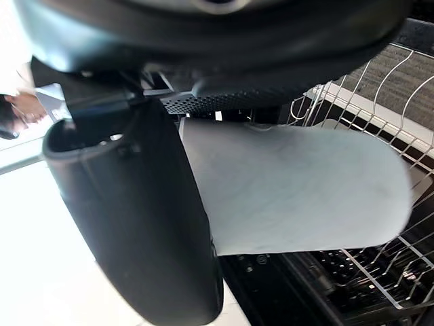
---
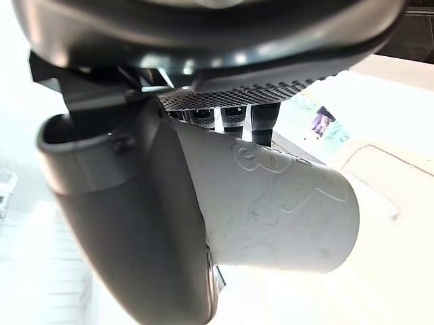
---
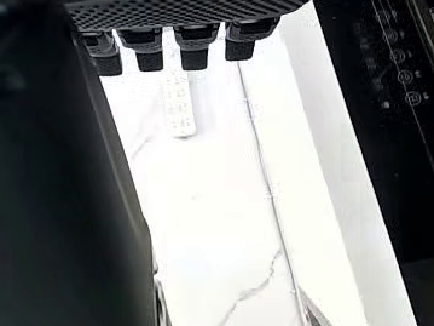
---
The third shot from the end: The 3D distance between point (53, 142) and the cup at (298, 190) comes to 81 millimeters.
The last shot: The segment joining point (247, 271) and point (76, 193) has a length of 492 millimeters.
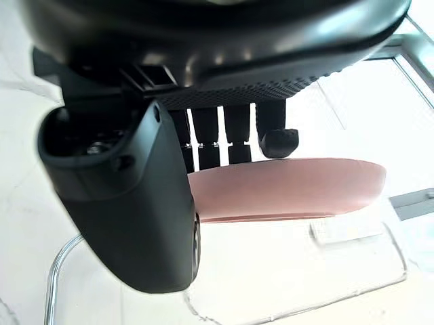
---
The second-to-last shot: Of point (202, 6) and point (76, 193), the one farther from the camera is point (202, 6).
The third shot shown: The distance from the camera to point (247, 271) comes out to 525 millimeters.
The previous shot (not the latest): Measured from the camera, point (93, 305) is 66 millimeters away.
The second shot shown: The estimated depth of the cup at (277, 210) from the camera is 77 millimeters.
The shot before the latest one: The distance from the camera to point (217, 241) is 533 millimeters.
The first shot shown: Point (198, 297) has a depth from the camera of 71 millimeters.
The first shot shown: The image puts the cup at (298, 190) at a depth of 84 millimeters.
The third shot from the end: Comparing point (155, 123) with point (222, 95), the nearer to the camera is point (155, 123).
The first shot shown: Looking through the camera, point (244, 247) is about 84 millimeters away.
